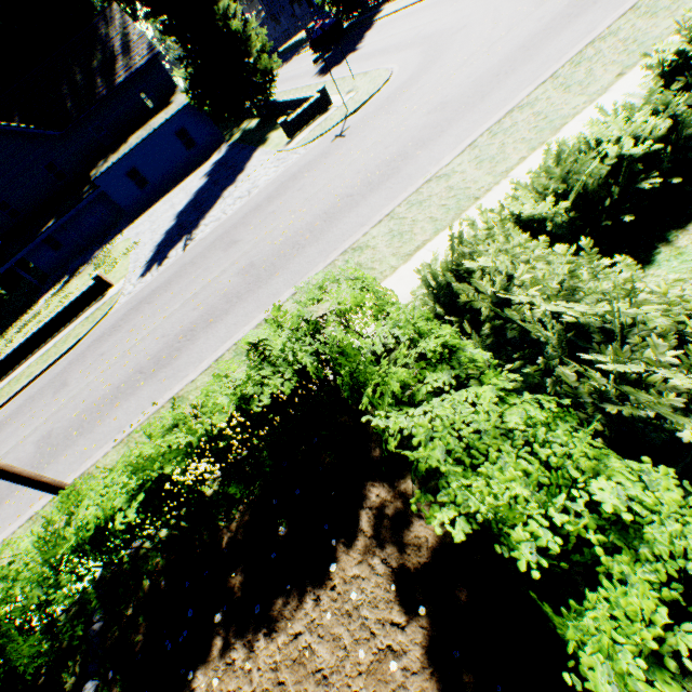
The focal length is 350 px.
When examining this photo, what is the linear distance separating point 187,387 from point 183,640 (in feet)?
15.9

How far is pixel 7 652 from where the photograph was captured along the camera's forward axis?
169 inches

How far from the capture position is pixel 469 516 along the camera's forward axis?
2.37m

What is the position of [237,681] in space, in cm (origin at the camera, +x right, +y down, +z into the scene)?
(-124, 382, 394)

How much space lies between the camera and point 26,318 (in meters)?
24.7

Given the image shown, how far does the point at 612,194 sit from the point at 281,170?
13.8 m

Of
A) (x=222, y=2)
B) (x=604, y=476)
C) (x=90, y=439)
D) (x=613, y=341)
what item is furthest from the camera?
(x=222, y=2)

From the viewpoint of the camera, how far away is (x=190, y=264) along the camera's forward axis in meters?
13.7

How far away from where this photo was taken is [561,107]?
7.48 m

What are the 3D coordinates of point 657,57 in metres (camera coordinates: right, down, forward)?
(4.82, -4.45, 5.35)

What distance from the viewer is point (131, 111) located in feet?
96.4

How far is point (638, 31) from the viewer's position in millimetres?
7797

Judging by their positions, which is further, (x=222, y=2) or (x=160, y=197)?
(x=160, y=197)

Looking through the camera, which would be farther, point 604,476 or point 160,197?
point 160,197

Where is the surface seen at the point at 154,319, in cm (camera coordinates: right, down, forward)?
(-670, -92, 1208)

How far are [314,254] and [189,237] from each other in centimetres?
969

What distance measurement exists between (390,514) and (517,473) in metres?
2.35

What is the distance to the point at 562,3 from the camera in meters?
11.2

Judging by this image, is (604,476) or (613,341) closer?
(604,476)

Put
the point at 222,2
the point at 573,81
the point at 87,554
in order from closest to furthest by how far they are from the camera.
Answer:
the point at 87,554
the point at 573,81
the point at 222,2

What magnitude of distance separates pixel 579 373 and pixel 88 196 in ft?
113

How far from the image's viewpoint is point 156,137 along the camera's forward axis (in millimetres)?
27047

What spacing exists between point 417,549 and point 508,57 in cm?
1380
